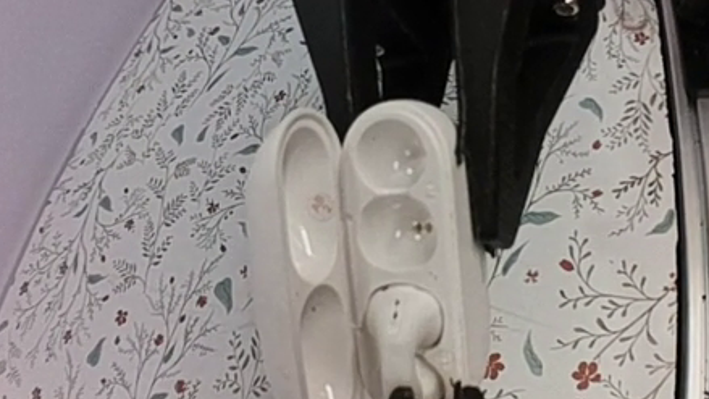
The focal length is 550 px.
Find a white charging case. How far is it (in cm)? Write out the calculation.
Location: (354, 220)
Opposite edges: (251, 281), (483, 259)
Span in the image = √((483 - 251)² + (281 - 259)²) = 233 px
Real span ≈ 4.5 cm
Distance from the camera = focal length × real span / span in the image = 550 × 4.5 / 233 = 10.6 cm
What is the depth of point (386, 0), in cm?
13.6
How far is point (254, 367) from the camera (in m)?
0.38
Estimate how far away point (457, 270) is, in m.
0.10
